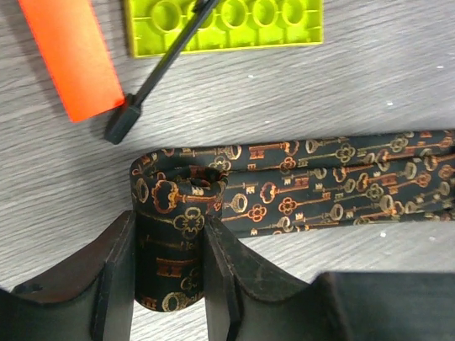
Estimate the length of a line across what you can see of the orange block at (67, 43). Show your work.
Actual size ≈ 2.4 cm
Edge pixels: (41, 54), (100, 30)
Size in pixels = √((100 - 41)² + (54 - 30)²) = 64 px
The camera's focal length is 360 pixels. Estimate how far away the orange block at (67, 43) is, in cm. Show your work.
Distance = focal length × actual size / size in pixels = 360 × 2.4 / 64 = 13.5 cm
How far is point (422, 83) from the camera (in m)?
0.226
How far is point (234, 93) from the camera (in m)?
0.185
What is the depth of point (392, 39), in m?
0.211
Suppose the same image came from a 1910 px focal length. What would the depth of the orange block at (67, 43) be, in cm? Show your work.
Distance = focal length × actual size / size in pixels = 1910 × 2.4 / 64 = 71.6 cm
